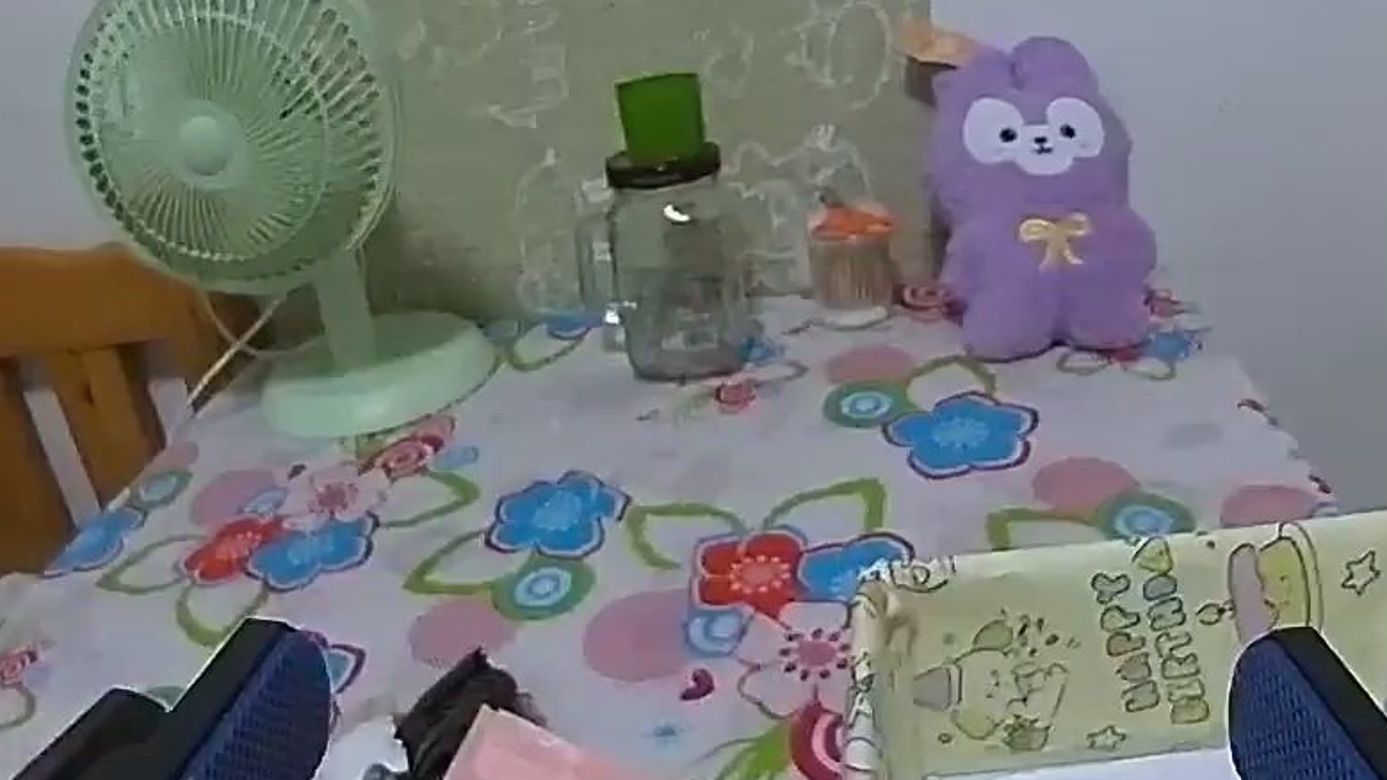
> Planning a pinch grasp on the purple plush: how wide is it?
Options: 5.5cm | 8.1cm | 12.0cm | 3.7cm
12.0cm
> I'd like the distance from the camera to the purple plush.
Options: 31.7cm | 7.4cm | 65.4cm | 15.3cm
65.4cm
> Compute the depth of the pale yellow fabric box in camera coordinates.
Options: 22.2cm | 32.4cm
32.4cm
